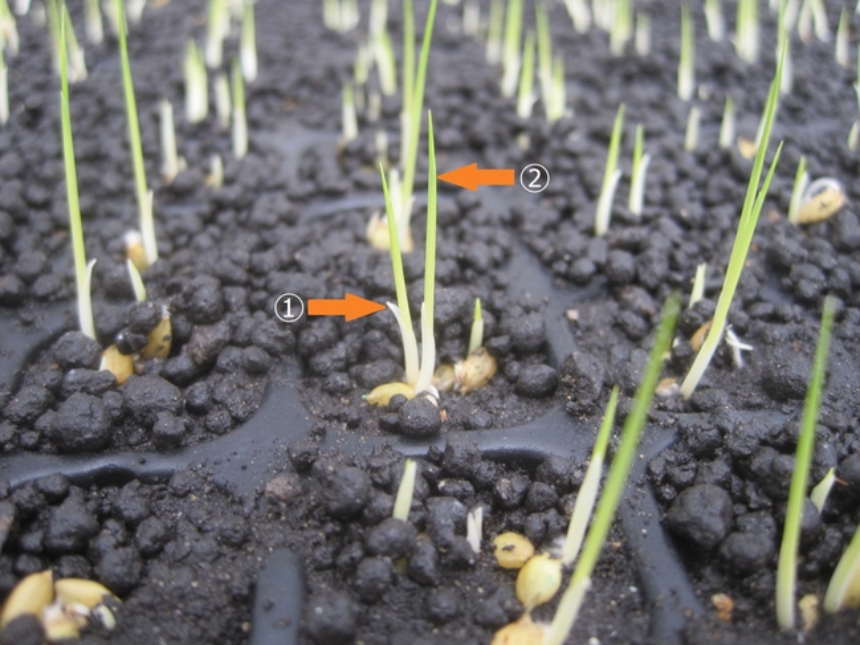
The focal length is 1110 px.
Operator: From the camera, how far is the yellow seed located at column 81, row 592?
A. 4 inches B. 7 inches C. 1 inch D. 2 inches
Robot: A
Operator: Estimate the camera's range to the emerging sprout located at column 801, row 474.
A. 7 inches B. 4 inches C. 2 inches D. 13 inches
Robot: B
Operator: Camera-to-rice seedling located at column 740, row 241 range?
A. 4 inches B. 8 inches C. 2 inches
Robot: A
